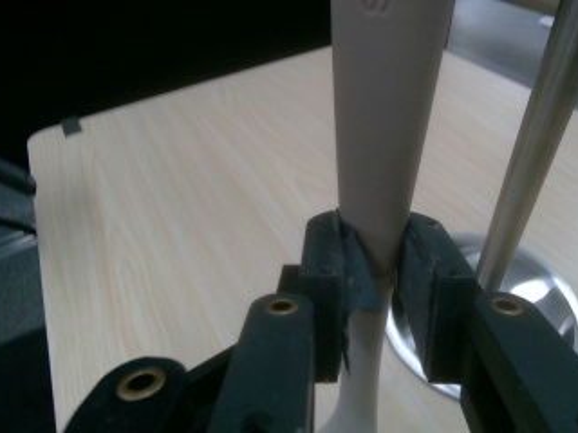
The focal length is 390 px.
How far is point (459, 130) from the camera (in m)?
0.452
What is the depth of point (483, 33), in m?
2.221
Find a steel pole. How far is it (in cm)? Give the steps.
Pixel: (544, 136)
Opposite edges: (519, 133), (557, 148)
Size in pixels = √((557 - 519)² + (148 - 133)²) = 41 px
Physical size ≈ 1.8 cm
Depth = focal length · physical size / size in pixels = 390 · 1.8 / 41 = 17.1 cm
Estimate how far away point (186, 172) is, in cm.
41.7
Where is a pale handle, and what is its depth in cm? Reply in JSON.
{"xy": [385, 136], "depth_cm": 7.4}
